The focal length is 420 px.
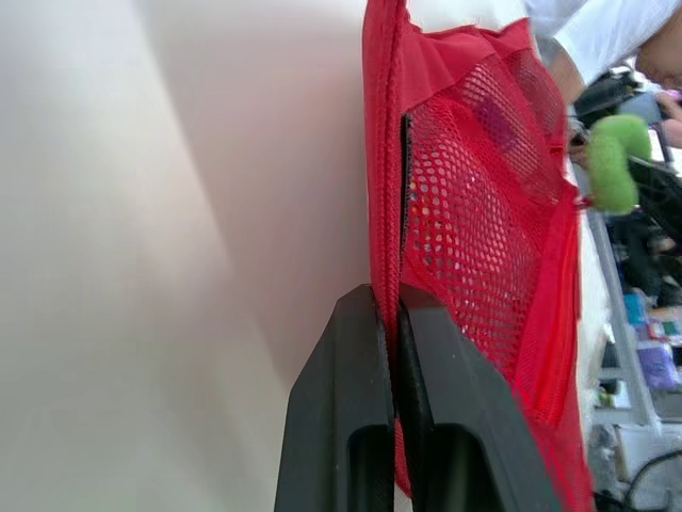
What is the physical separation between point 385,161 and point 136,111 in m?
0.06

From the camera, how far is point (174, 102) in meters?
0.10

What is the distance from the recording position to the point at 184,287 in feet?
0.30

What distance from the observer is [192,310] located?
9.1cm

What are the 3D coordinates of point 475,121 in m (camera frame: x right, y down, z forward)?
(0.065, -0.067, 0.205)

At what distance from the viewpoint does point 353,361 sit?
66mm

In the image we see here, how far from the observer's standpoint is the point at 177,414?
0.276 feet

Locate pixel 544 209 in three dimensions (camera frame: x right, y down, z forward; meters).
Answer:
(0.128, -0.031, 0.266)

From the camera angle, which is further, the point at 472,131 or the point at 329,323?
the point at 472,131

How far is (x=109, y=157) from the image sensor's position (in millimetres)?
85

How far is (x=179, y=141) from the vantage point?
9.7cm

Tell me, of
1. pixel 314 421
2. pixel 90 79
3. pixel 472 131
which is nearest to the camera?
pixel 314 421

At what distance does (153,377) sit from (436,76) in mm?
158

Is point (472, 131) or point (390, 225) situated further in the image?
point (472, 131)

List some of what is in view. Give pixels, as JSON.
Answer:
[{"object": "red mesh fabric", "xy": [480, 213]}]

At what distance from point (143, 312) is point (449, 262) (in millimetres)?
99

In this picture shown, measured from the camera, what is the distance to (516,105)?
23.8cm

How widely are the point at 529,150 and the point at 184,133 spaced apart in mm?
215
